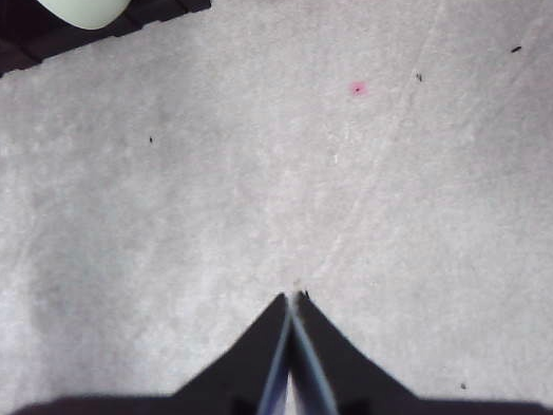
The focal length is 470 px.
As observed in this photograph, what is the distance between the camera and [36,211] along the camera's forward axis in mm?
406

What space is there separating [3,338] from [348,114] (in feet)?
1.132

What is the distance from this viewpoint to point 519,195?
257 mm

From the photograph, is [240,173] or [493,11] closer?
[493,11]

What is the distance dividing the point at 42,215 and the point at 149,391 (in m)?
0.170

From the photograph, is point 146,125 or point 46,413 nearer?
point 46,413

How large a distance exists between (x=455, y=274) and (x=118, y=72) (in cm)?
28.9

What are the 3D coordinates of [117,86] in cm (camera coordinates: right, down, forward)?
(-12.4, -9.5, 37.8)

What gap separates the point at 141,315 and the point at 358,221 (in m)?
0.178

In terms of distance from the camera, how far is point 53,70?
1.340 ft

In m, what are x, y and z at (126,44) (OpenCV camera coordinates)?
(-0.116, -0.126, 0.377)

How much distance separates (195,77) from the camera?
0.349 m

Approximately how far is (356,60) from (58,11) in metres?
0.171

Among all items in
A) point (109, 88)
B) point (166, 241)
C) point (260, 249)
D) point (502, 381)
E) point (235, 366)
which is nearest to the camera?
point (235, 366)

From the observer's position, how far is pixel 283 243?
31.4cm

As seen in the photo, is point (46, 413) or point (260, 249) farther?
point (260, 249)

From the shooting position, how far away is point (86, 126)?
389 millimetres

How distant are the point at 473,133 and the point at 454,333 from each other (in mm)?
114

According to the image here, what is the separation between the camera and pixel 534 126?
10.06 inches

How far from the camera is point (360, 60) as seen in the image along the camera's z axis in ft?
0.978

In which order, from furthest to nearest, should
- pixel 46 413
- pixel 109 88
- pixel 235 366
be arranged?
pixel 109 88 > pixel 235 366 > pixel 46 413

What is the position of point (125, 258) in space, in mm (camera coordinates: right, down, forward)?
(-115, 39, 366)

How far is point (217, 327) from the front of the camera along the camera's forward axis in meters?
0.330
